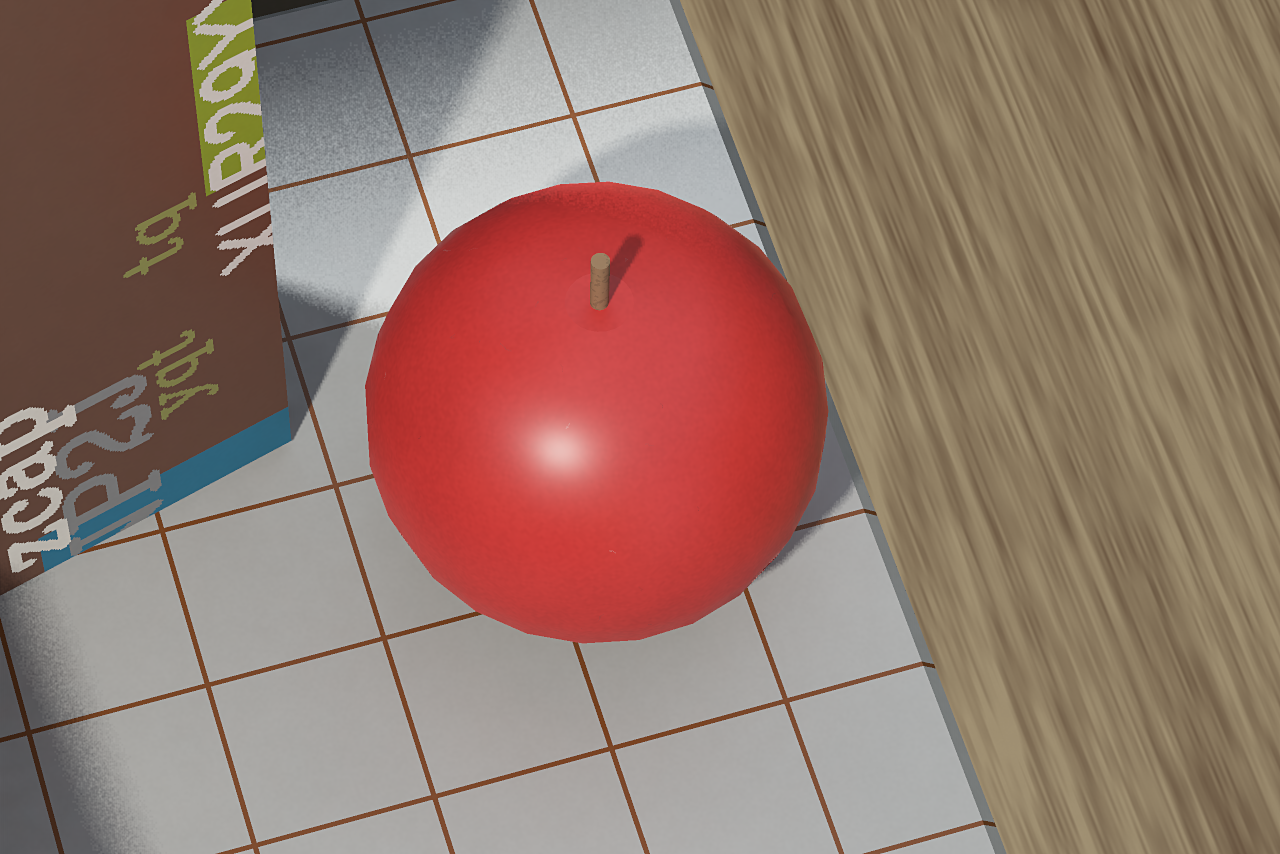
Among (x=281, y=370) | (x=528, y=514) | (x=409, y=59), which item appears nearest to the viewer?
(x=528, y=514)

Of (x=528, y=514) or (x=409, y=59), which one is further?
(x=409, y=59)

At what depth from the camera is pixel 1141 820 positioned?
1574mm

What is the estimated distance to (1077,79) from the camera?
1728 mm

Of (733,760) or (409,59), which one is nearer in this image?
(733,760)

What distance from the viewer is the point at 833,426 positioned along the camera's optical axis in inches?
25.44

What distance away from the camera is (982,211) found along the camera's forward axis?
66.84 inches

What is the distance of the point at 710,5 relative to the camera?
174.2 centimetres

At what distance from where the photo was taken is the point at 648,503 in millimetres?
585

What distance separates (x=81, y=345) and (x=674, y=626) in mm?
88

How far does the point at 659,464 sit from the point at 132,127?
3.26 inches

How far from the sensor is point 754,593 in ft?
2.074

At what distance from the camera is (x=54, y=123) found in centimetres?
54.4

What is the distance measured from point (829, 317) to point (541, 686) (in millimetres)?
1055

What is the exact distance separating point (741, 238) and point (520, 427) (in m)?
0.044

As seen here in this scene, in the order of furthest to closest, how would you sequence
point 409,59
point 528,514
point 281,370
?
point 409,59, point 281,370, point 528,514

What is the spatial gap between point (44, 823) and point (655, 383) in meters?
0.106

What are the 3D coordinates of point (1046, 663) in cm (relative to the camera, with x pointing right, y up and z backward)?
(14.5, -8.4, -160.4)

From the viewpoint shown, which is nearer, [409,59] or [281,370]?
[281,370]

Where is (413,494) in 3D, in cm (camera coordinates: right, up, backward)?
(-3.0, -0.9, -59.6)

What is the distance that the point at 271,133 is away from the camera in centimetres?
66.9

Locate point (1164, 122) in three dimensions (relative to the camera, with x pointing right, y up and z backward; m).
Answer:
(0.200, 0.116, -1.719)

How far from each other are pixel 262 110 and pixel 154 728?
10.3 centimetres
